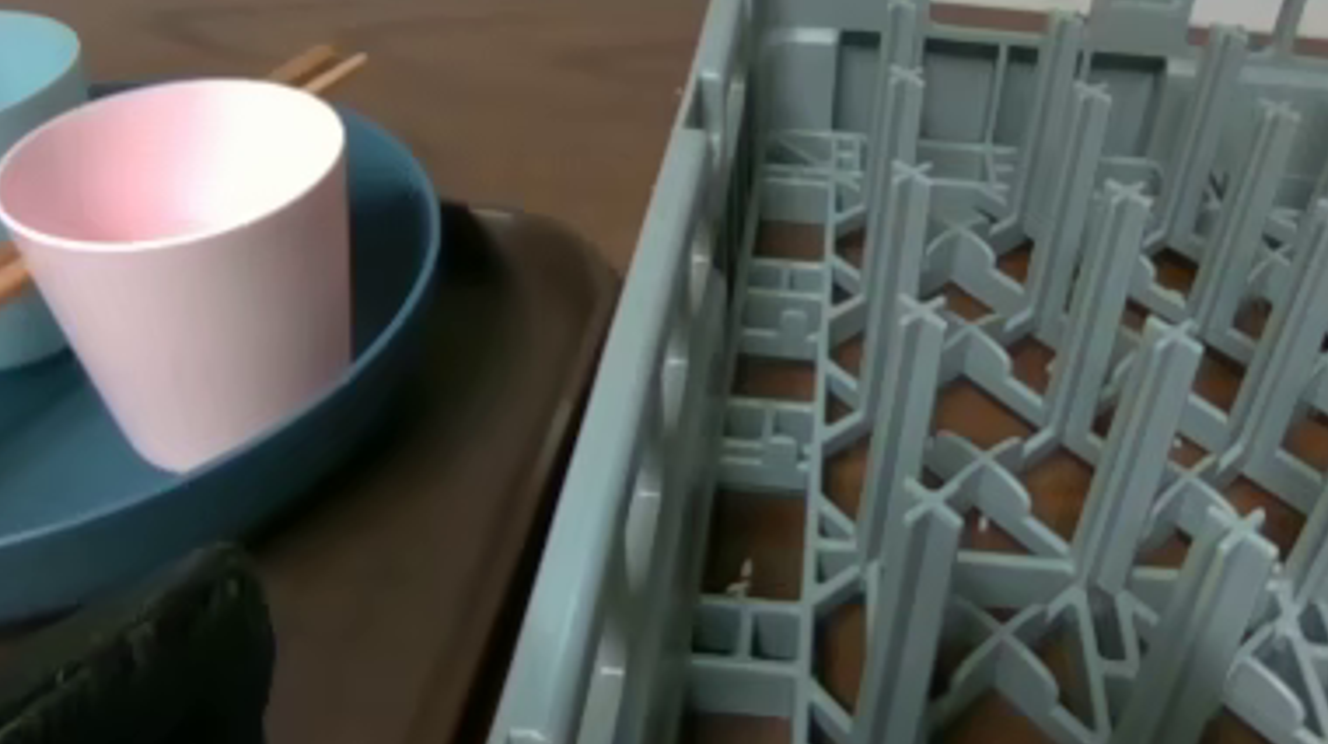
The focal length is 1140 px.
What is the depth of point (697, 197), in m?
0.253
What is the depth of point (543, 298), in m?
0.367
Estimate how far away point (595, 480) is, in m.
0.179
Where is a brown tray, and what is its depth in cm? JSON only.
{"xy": [396, 560], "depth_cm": 28.1}
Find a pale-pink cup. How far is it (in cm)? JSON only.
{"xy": [169, 193], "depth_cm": 29.9}
